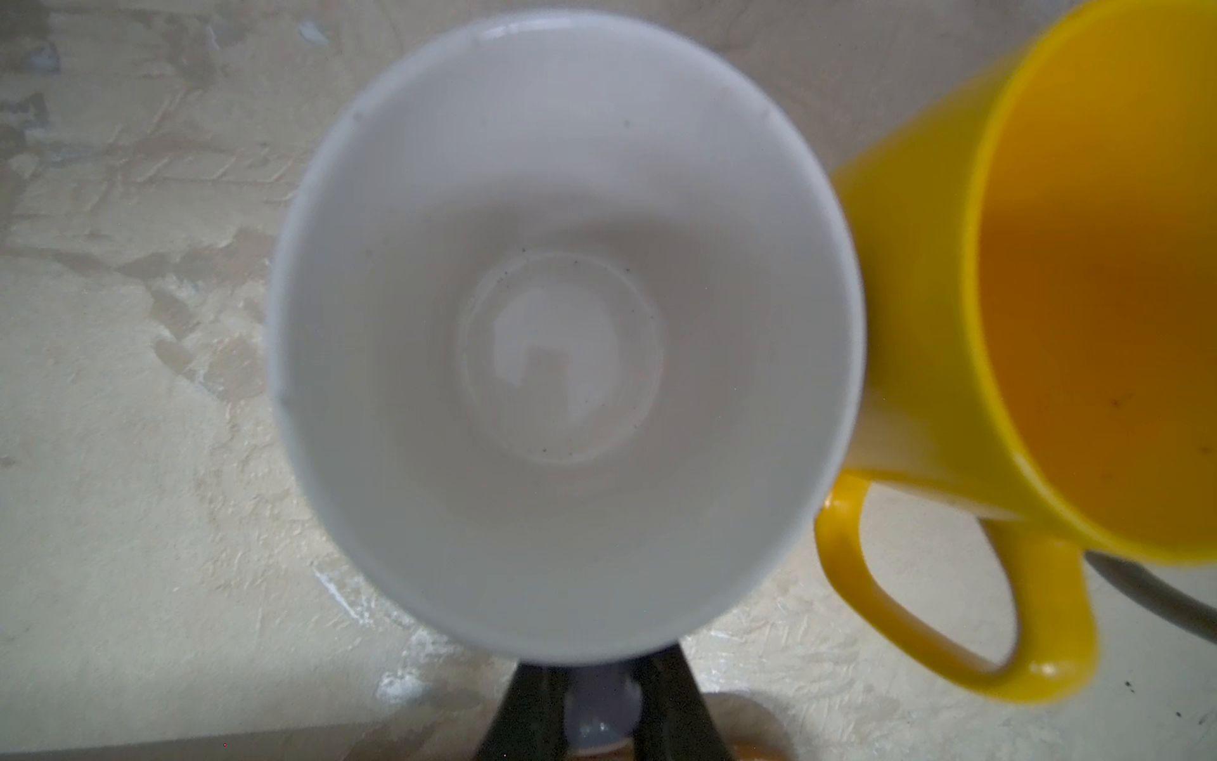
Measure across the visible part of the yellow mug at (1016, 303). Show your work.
True size ≈ 10.2 cm
Edge pixels: (1016, 56), (1016, 700)
Size in the image = 700 - 56 = 644 px
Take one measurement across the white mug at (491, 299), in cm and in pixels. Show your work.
True size ≈ 8.4 cm
Edge pixels: (294, 200), (837, 472)
Size in the image = √((837 - 294)² + (472 - 200)²) = 607 px
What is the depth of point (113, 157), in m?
0.131
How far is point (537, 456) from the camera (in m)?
0.146
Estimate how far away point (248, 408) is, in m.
0.135
